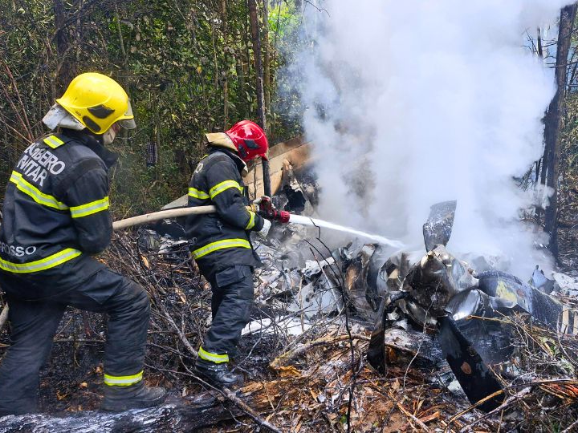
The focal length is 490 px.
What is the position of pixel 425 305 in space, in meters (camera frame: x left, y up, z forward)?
(-1.06, -0.70, 3.71)

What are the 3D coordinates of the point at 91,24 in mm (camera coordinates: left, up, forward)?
(2183, 2142, 5614)

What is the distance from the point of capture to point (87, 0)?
18.1 feet

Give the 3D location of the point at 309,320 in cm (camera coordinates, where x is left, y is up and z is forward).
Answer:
(-19, -94, 439)

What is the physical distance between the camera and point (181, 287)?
5125mm

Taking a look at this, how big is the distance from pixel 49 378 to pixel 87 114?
1.91 m

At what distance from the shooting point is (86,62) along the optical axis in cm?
603

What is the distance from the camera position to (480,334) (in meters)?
3.20

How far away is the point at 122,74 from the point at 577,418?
6.65 m

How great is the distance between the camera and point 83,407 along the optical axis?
3160mm

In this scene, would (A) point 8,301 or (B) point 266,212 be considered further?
(B) point 266,212

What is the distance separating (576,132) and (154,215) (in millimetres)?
9028

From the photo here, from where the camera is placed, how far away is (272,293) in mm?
5005

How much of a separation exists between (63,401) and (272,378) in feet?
4.38

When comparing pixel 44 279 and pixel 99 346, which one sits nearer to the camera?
pixel 44 279

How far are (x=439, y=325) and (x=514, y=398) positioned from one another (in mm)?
1036

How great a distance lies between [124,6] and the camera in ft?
22.0

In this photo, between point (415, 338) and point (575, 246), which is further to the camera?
point (575, 246)

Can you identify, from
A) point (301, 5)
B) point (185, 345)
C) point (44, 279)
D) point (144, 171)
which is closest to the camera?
point (44, 279)

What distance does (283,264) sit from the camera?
600cm

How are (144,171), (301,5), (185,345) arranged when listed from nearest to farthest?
(185,345) < (144,171) < (301,5)

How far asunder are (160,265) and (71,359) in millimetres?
1761

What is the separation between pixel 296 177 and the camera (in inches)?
327
